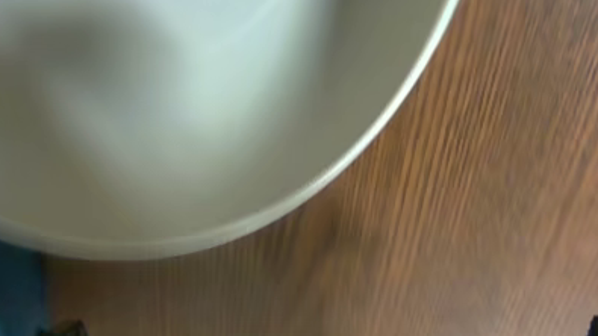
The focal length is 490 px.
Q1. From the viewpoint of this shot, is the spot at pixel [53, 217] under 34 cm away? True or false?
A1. true

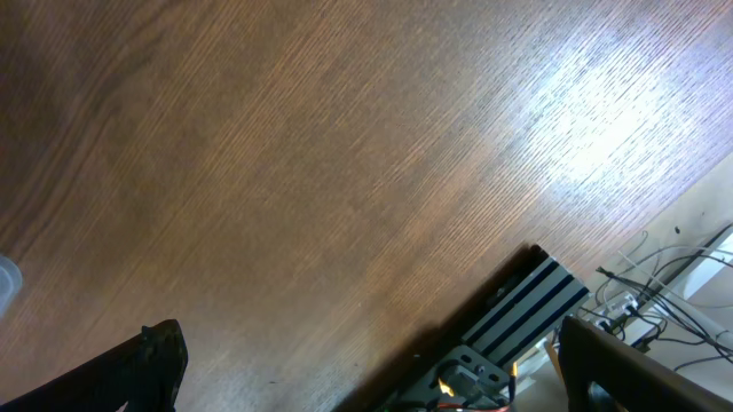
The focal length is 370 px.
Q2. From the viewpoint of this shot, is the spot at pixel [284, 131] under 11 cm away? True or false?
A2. false

